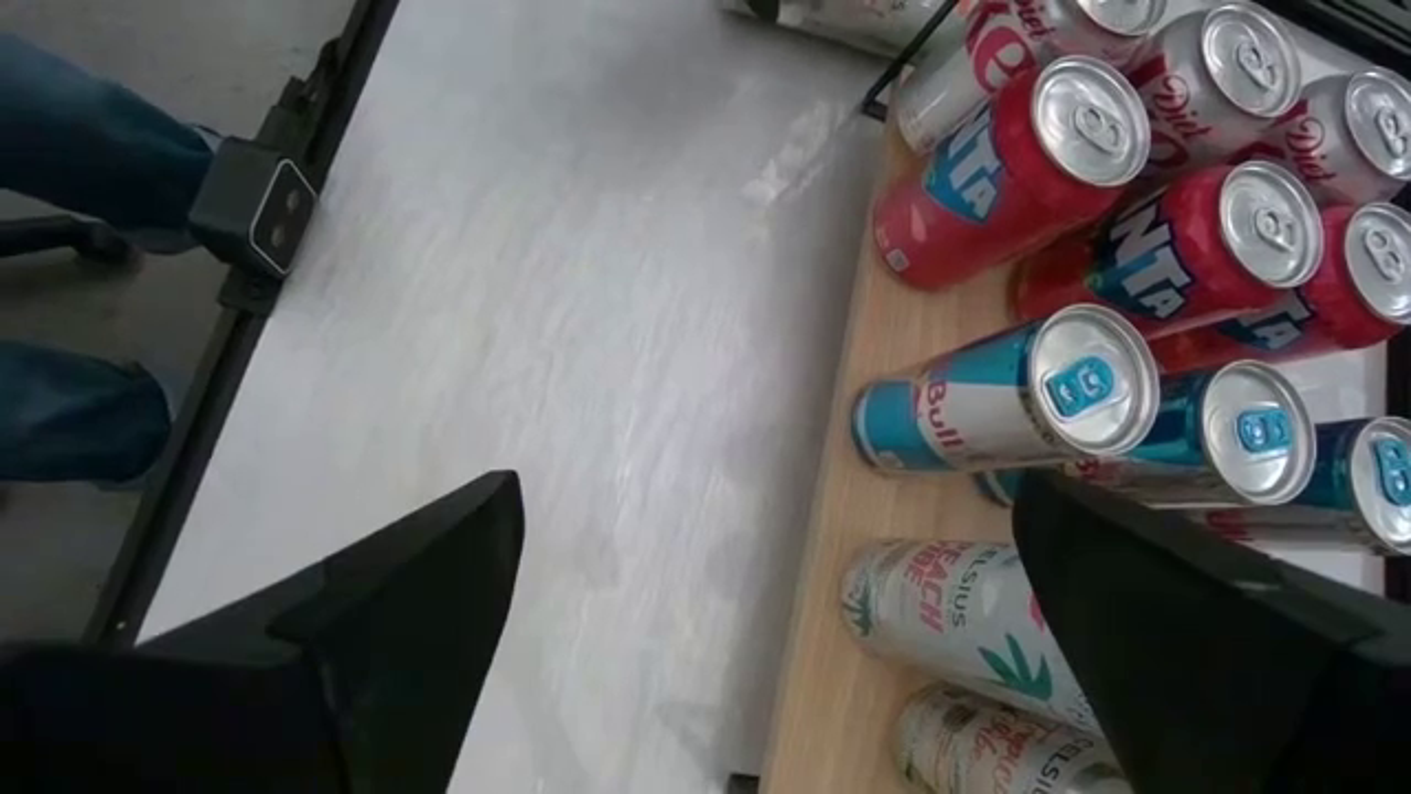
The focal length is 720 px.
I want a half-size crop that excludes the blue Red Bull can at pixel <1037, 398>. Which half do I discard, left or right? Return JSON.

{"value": "right"}

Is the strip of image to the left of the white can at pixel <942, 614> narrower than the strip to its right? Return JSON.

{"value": "no"}

